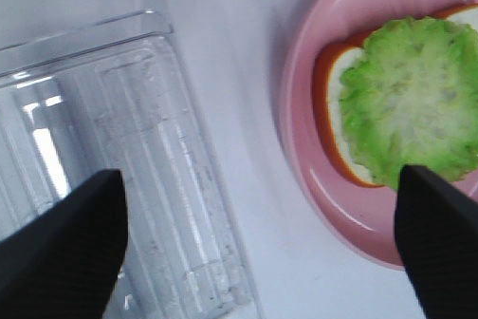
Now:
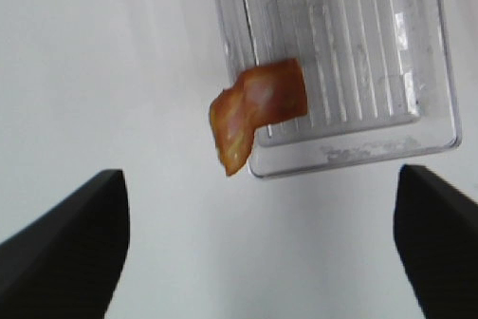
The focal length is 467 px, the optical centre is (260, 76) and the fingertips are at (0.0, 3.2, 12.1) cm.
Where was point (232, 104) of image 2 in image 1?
out of view
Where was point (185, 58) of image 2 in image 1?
out of view
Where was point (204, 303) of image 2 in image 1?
out of view
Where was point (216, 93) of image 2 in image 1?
out of view
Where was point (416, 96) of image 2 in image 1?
[229, 282]
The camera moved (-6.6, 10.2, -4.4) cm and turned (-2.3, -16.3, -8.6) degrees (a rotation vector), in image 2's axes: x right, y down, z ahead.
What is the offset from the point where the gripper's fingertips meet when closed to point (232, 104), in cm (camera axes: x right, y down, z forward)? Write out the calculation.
Same point in image 1: out of view, so can't triangulate
Estimated depth ≈ 26.1 cm
Right of the camera = (x - centre x) * depth / focal length = (232 - 260) * 26.1 / 467 = -1.6 cm
Down from the camera = (y - centre y) * depth / focal length = (104 - 76) * 26.1 / 467 = 1.6 cm
Offset = (right, down, depth) - fingertips = (-1.6, 1.6, 26.1) - (0.0, 3.2, 12.1) = (-1.6, -1.6, 14.0) cm
Between the fingers? no
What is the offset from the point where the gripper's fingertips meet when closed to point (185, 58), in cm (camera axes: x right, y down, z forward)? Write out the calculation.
Same point in image 1: out of view, so can't triangulate
Estimated depth ≈ 32.7 cm
Right of the camera = (x - centre x) * depth / focal length = (185 - 260) * 32.7 / 467 = -5.3 cm
Down from the camera = (y - centre y) * depth / focal length = (58 - 76) * 32.7 / 467 = -1.3 cm
Offset = (right, down, depth) - fingertips = (-5.3, -1.3, 32.7) - (0.0, 3.2, 12.1) = (-5.3, -4.5, 20.6) cm
Between the fingers? no
